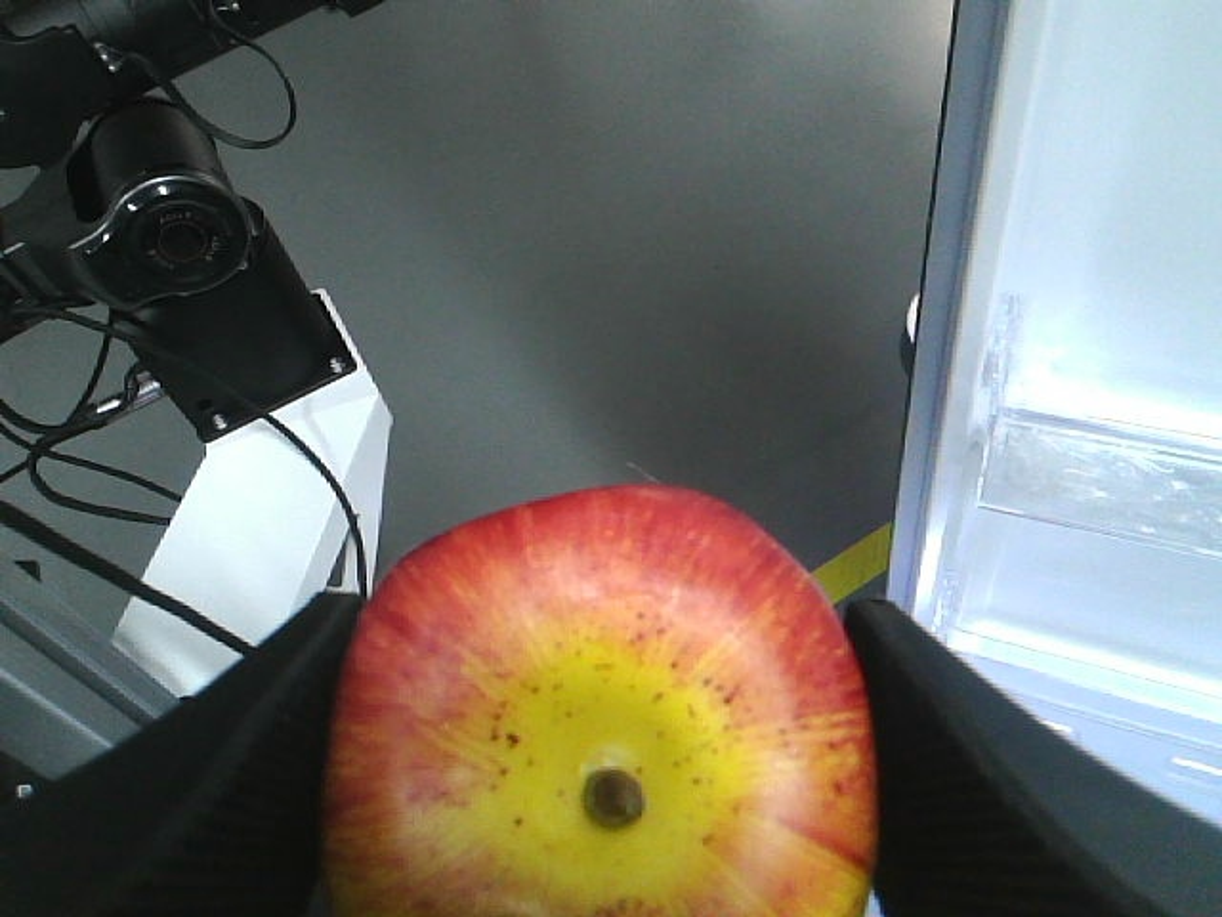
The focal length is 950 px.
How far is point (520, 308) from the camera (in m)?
1.721
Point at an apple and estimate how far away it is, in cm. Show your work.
Pixel: (604, 715)
Endpoints: (337, 701), (865, 701)
Size in the image = 865 - 337 = 528 px
True size: about 5.5 cm
Depth = focal length * true size / size in the image = 950 * 5.5 / 528 = 9.9 cm
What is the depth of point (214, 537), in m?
0.467
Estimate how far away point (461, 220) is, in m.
1.937
